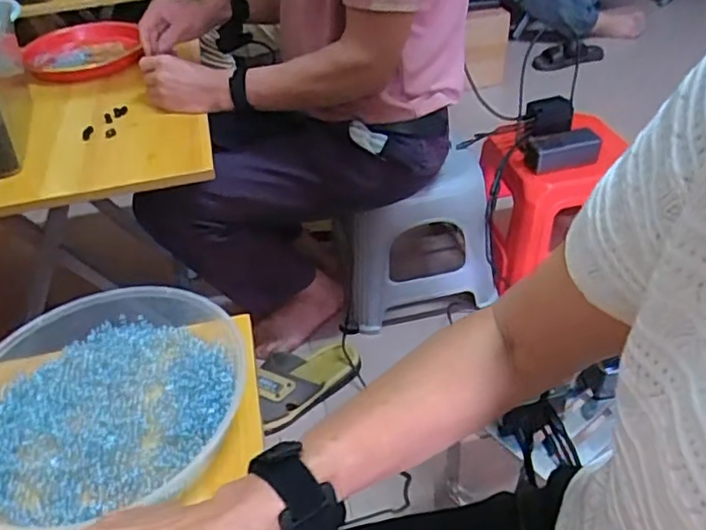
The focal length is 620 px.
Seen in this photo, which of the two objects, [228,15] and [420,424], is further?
[228,15]

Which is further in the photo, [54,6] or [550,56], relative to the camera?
[550,56]

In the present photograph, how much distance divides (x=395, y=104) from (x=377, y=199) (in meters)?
0.178

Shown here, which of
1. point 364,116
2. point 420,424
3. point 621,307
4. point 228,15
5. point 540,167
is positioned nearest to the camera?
point 621,307

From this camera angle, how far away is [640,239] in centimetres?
27.5

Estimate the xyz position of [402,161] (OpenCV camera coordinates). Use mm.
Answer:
(76, -159, 951)

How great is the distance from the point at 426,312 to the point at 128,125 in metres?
0.652

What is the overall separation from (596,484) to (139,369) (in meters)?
0.371

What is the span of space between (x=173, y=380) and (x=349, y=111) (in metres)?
0.519

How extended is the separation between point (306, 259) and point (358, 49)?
1.455 feet

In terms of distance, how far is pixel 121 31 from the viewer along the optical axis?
3.652 ft

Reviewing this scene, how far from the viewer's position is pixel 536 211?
1.136 m

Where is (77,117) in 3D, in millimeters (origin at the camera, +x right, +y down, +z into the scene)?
(-409, -218, 913)

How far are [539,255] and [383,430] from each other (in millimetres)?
910

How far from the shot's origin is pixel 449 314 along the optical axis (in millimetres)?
1243

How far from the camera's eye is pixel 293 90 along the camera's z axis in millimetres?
852

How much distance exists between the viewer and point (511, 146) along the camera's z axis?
119.6 cm

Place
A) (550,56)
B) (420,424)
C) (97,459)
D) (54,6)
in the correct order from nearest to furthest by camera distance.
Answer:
(420,424) → (97,459) → (54,6) → (550,56)

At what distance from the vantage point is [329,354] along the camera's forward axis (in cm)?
114.4

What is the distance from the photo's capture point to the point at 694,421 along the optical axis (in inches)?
9.47

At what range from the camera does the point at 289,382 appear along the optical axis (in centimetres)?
106.4

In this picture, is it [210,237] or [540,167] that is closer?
[210,237]

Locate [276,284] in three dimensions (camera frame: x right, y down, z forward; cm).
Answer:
(-14.1, 3.6, 113.8)
